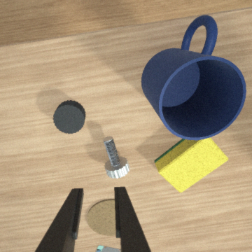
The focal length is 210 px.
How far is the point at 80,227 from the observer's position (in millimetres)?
414

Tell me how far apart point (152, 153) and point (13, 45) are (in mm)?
263

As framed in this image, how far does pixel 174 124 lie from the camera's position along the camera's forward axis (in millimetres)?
255

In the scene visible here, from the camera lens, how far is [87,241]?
43.2cm

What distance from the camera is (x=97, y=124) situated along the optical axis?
32.8 cm

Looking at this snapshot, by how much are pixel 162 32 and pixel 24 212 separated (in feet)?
1.27

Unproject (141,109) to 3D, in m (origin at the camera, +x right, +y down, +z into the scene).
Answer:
(0.023, -0.025, 0.325)

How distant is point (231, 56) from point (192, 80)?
0.06m

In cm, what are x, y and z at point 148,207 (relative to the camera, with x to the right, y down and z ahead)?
(4.3, 15.6, 40.9)

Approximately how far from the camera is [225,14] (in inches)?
11.16

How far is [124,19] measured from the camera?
3.294 ft

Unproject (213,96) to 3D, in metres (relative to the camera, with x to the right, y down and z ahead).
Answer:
(0.108, -0.037, 0.272)

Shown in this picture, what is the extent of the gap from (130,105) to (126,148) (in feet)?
0.24

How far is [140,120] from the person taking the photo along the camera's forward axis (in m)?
0.33

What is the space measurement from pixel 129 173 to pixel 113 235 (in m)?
0.15

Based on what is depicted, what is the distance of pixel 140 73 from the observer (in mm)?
303

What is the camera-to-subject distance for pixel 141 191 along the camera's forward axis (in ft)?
1.28
